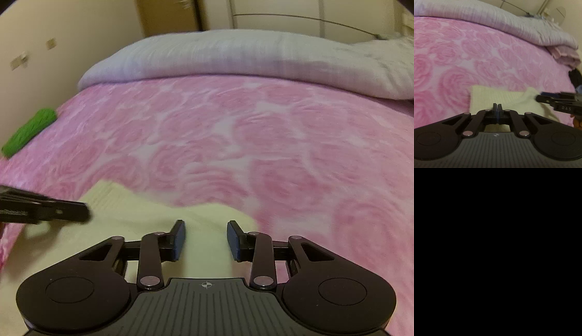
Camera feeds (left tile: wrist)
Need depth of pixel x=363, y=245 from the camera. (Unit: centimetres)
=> 14.3 centimetres.
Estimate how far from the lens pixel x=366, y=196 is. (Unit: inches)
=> 7.2 inches.
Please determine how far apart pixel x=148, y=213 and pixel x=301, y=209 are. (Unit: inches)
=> 6.4 inches.
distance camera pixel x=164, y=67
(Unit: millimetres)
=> 599 millimetres.
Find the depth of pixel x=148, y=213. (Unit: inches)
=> 7.0 inches.
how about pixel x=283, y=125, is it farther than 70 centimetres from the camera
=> No.
